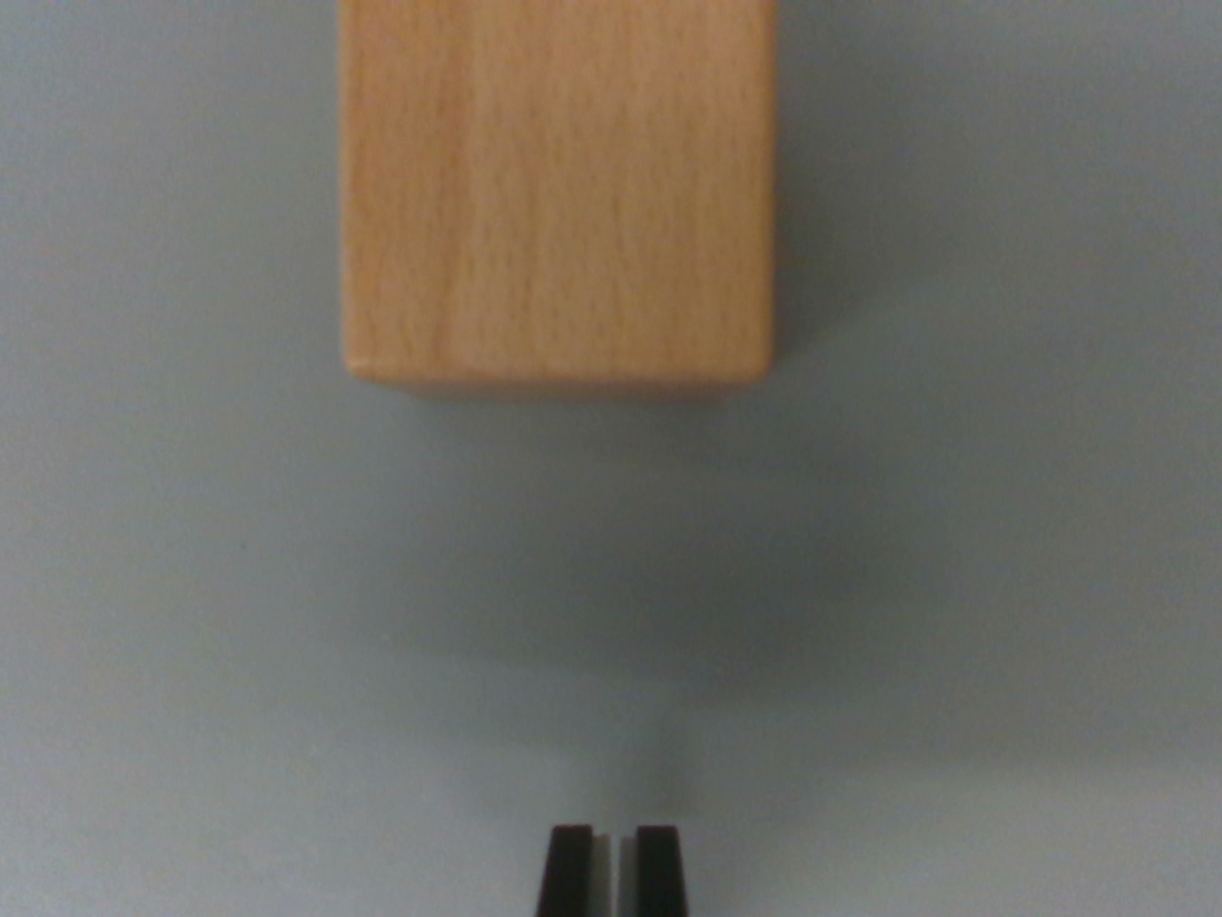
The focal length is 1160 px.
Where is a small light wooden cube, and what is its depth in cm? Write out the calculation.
Position in the image: (558, 161)
Edge pixels: (342, 197), (772, 197)
Apparent size = 772 − 342 = 430 px
Real size ≈ 4.3 cm
Depth = focal length × real size ÷ apparent size = 1160 × 4.3 ÷ 430 = 11.6 cm
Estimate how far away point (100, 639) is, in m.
0.161
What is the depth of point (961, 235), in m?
0.163
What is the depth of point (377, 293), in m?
0.118
